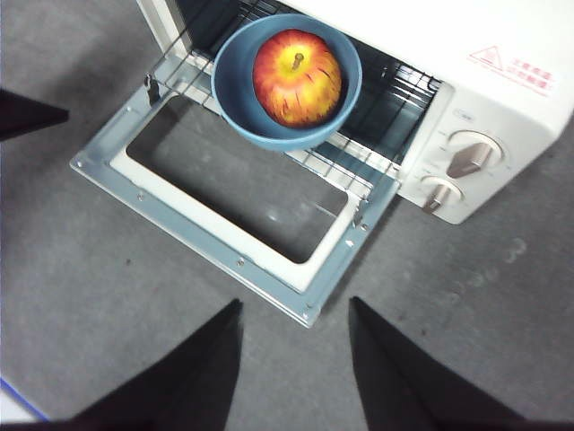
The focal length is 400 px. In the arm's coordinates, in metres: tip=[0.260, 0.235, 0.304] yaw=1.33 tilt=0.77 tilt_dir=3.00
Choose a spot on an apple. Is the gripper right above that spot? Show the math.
Apple: at (296, 77)
Spot straight below the gripper: (320, 361)
Offset right in the picture ≈ -0.011 m
Offset up in the picture ≈ 0.190 m
Picture right, in the arm's axes = (cos(yaw), sin(yaw)) = (cos(1.33), sin(1.33)) = (0.238, 0.971)
Picture up, in the arm's axes = (-sin(yaw), cos(yaw)) = (-0.971, 0.238)
Move = offset right × picture right + offset up × picture up = -0.011 × (0.238, 0.971) + 0.190 × (-0.971, 0.238) = (-0.187, 0.035) m
Target = tip + move = (0.260, 0.235) + (-0.187, 0.035) = (0.073, 0.270) m
Length of the move = √((-0.187)² + 0.035²) = 0.190 m
Lined up (within 0.02 m)? 0.190 ≥ 0.02, so no
